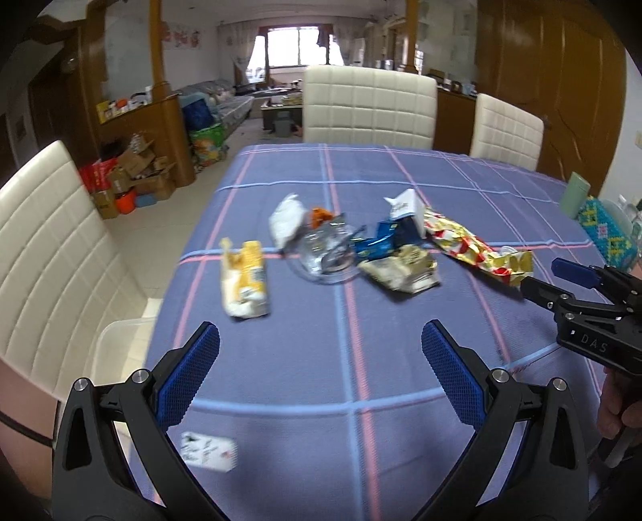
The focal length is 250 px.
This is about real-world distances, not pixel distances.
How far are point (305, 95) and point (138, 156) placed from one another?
5.871 ft

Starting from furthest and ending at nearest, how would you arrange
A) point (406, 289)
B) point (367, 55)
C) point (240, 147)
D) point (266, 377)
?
1. point (367, 55)
2. point (240, 147)
3. point (406, 289)
4. point (266, 377)

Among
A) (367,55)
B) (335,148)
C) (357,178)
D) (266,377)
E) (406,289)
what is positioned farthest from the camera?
(367,55)

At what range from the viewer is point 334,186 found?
387 millimetres

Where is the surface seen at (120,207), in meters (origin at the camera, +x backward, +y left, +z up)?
(-1.683, 1.827, 0.456)

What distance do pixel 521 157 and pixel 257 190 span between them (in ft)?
3.359

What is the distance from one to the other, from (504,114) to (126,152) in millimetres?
2456

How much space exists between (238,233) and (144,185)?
2107 mm

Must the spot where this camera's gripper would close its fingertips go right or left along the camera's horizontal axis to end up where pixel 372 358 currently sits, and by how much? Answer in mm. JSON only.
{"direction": "right", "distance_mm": 43}

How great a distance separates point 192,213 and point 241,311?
176.7 cm

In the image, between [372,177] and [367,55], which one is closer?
[372,177]

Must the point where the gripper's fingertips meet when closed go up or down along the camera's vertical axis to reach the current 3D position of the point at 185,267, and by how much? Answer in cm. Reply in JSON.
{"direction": "up", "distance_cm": 2.3}

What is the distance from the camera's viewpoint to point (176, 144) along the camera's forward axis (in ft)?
5.705

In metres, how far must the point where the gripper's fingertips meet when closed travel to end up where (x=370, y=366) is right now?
0.085

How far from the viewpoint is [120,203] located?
165.7 cm

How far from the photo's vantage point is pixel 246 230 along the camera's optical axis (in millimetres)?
304

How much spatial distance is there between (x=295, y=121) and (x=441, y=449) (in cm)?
340.2

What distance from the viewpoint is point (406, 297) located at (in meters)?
0.233

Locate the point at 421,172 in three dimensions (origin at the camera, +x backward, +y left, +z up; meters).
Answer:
(-0.445, -0.202, 0.169)

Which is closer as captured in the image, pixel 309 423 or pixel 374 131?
pixel 309 423

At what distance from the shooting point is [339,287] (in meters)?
0.242

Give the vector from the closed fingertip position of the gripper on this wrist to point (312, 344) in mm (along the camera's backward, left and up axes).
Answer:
(-67, 6, -38)

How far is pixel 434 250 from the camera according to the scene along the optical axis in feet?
0.927

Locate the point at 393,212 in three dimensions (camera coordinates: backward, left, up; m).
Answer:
(-0.253, -0.078, 0.048)

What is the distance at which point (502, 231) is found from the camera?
1.051ft

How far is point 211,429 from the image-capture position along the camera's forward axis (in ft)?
0.456

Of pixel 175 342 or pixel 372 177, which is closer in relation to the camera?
pixel 175 342
